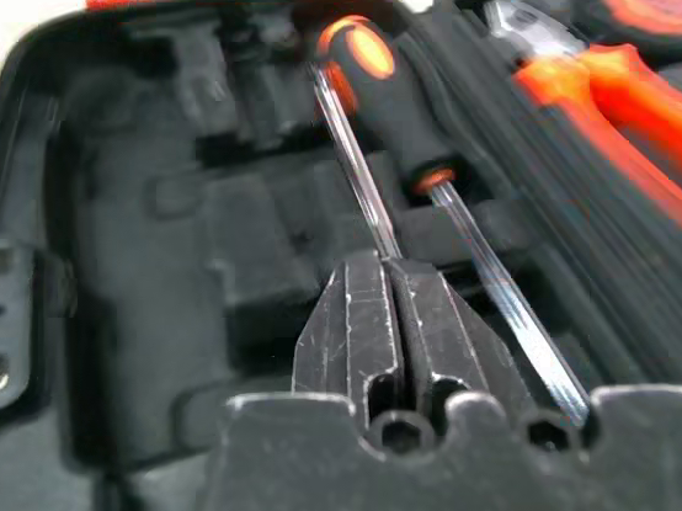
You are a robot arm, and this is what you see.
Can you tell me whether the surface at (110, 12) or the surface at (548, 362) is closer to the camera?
surface at (548, 362)

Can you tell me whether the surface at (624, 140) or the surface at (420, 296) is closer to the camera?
surface at (420, 296)

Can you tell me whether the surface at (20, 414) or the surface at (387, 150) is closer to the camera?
surface at (20, 414)

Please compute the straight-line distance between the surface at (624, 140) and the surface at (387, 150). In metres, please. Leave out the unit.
0.073

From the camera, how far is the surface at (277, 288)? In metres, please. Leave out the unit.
0.117

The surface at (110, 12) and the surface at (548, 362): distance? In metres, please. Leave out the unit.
0.176

